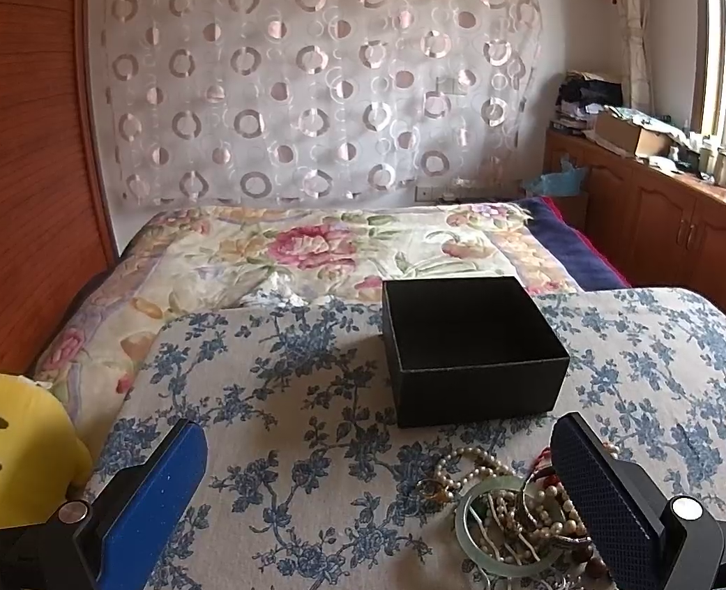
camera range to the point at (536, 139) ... 2.18 metres
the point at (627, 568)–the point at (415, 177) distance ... 2.29 metres
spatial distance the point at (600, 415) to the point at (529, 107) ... 2.22 metres
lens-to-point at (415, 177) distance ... 2.23 metres
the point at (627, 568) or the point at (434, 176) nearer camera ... the point at (627, 568)
